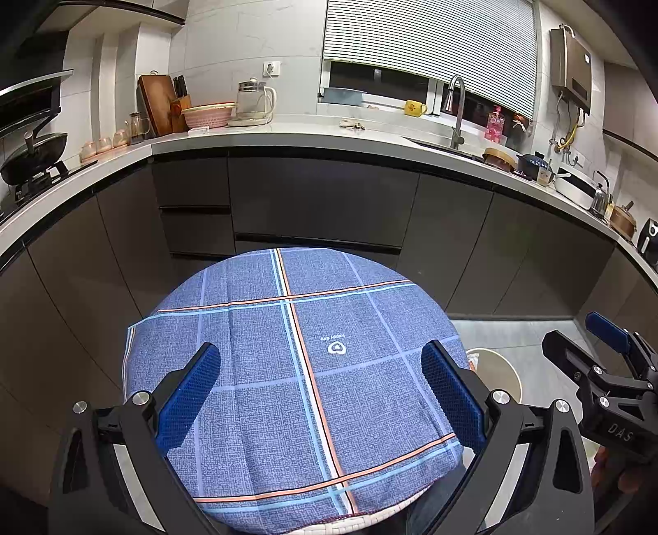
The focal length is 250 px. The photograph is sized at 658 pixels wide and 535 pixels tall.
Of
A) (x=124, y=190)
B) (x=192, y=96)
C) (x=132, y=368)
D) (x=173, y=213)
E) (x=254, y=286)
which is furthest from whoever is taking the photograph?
(x=192, y=96)

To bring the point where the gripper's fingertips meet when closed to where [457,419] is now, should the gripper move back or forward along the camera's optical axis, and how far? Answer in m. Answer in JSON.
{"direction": "back", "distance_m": 0.057}

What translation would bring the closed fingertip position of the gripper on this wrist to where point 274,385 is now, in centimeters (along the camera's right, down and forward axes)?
(-6.5, 11.2, 18.5)

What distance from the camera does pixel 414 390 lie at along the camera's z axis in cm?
31.8

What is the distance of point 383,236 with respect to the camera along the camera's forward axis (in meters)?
0.930

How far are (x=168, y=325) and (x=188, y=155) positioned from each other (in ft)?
2.278

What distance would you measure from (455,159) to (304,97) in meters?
0.846

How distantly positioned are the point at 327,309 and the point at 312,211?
0.534 meters

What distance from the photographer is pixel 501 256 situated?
3.086 ft

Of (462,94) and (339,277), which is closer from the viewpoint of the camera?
(339,277)

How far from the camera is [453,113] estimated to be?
3.760 feet

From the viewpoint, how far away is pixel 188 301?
0.418 meters

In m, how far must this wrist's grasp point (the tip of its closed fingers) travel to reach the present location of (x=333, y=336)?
0.271

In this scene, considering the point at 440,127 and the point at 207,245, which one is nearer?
the point at 207,245

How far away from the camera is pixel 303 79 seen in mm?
1015

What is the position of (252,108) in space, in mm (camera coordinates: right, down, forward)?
(-343, -817, 1003)

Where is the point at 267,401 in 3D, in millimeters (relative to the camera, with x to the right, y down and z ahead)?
(-72, 162, 294)

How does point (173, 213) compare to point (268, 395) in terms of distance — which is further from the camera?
point (173, 213)

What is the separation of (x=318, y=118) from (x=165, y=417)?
136.9cm

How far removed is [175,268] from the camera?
1.079m

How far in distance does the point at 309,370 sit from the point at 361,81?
57.29 inches

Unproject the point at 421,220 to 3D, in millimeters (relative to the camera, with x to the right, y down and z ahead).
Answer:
(369, -207, 878)

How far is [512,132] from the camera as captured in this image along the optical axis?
1.079 meters

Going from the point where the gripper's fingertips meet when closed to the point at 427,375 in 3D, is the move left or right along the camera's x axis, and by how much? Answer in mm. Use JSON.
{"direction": "right", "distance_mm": 49}

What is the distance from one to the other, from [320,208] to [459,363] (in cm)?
68.9

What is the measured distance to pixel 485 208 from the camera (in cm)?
81.6

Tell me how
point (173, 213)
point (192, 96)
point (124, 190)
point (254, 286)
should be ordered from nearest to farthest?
point (254, 286), point (124, 190), point (173, 213), point (192, 96)
